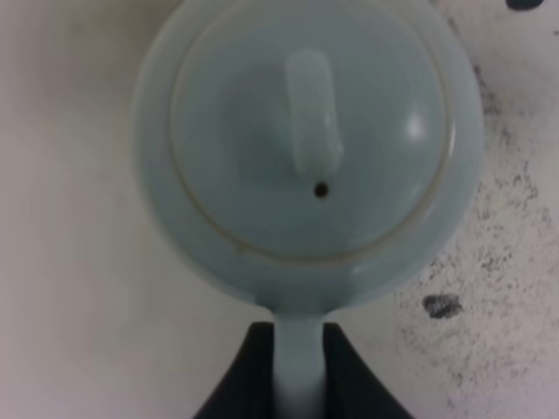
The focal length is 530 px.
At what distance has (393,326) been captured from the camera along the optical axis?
0.592 ft

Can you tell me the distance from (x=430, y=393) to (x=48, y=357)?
14.1cm

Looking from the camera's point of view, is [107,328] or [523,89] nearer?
[523,89]

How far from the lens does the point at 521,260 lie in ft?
0.55

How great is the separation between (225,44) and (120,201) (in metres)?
0.07

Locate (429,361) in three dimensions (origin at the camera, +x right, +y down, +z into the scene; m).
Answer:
(0.050, 0.051, 0.182)

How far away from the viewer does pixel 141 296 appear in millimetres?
190

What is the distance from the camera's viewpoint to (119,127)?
17.2 cm

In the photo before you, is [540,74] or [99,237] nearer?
[540,74]

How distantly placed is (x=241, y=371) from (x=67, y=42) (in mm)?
123

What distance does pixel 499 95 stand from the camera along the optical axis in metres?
0.16

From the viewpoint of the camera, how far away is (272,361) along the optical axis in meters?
0.10

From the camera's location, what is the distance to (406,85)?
0.16m

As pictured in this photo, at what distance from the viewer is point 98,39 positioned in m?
0.17

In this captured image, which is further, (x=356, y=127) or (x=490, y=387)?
(x=490, y=387)

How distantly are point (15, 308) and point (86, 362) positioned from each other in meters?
0.03

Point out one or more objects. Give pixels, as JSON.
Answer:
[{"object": "blue porcelain teapot", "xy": [305, 148]}]

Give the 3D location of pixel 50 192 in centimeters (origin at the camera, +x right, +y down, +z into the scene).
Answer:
(-8.0, -0.7, 18.2)
